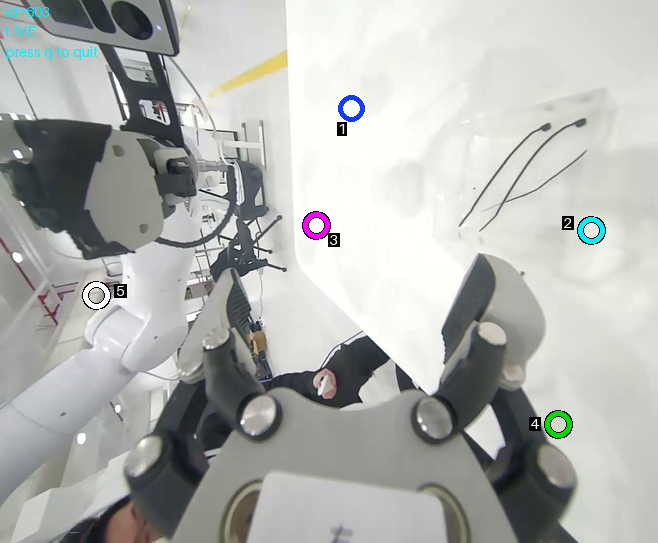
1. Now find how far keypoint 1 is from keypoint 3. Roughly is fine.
0.22 meters
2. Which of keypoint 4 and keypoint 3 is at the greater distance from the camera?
Keypoint 3
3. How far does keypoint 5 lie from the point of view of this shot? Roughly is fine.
3.93 meters
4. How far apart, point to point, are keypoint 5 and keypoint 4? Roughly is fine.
5.89 meters
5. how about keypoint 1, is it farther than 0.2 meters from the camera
Yes
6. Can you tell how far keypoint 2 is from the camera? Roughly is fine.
0.15 meters
